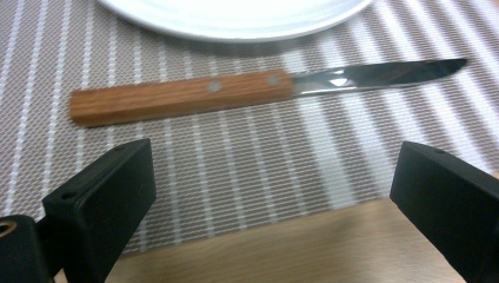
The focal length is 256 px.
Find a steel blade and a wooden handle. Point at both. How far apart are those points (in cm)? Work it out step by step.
Steel blade: at (375, 74), depth ≈ 13.3 cm
Wooden handle: at (177, 98), depth ≈ 11.3 cm
Gap in the image plane ≈ 9.9 cm
Depth gap = 13.3 - 11.3 = 2.0 cm
Distance = √(gap in the image plane² + depth gap²) = √(9.9² + 2.0²) = 10.1 cm
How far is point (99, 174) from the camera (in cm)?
6.5
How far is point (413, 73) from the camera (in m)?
0.14
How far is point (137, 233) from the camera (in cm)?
9.8
